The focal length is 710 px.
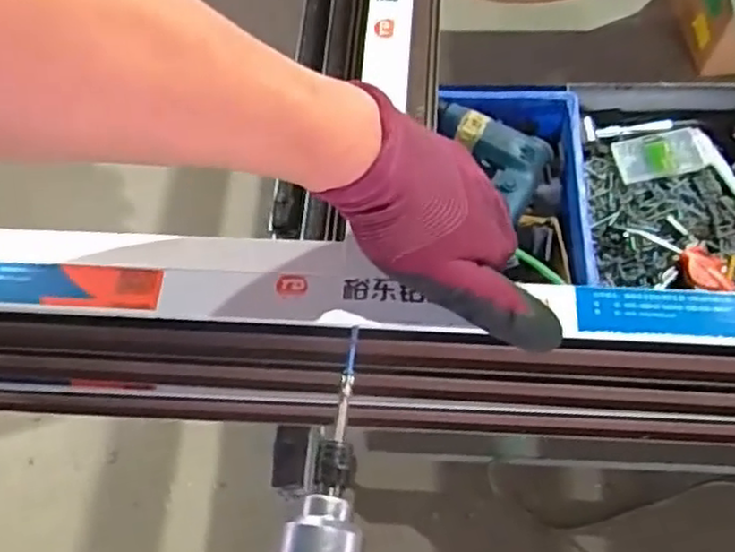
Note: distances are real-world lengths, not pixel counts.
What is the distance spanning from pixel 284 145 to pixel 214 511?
1171 millimetres

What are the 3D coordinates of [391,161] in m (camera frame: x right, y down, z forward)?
(0.012, -0.055, 0.345)

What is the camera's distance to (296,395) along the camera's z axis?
507 mm

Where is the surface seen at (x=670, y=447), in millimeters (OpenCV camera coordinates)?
(499, 282, 1168)

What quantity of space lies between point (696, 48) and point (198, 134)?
6.337 ft

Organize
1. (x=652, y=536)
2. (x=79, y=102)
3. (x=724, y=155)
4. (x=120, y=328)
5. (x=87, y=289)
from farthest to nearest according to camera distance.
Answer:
(x=652, y=536) > (x=724, y=155) > (x=120, y=328) > (x=87, y=289) > (x=79, y=102)

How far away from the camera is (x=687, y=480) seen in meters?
1.33

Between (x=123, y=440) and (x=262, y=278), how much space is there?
1144mm

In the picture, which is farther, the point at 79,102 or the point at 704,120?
the point at 704,120

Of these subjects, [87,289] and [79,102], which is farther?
[87,289]

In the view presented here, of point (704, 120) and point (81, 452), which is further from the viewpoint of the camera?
point (81, 452)

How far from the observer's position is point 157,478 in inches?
54.44

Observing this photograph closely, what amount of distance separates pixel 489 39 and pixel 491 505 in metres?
1.31

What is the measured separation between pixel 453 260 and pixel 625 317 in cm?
9.8

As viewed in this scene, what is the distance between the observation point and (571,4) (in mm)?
2042

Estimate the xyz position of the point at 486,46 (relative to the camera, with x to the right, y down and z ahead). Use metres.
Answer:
(0.342, -0.659, 2.037)

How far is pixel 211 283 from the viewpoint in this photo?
0.40 m

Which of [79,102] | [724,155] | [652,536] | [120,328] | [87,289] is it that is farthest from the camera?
[652,536]

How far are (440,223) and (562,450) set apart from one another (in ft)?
3.08

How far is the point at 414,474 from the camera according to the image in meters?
1.35

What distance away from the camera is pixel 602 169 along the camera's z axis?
42.47 inches

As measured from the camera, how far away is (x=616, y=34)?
201.2 centimetres

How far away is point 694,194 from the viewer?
1048mm
